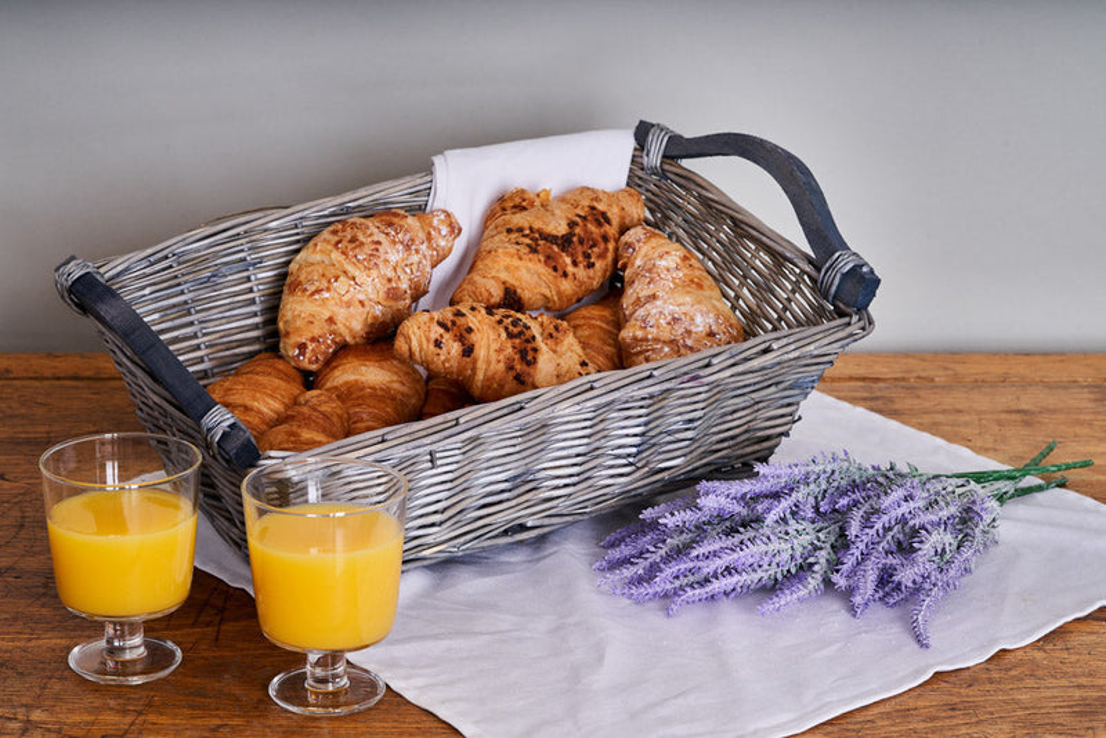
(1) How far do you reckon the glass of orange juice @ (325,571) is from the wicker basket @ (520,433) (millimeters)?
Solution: 155 mm
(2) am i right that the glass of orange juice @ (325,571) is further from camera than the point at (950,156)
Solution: No
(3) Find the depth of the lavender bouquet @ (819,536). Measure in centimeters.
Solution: 97.2 cm
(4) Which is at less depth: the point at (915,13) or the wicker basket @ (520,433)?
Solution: The wicker basket @ (520,433)
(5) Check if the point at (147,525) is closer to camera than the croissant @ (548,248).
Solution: Yes
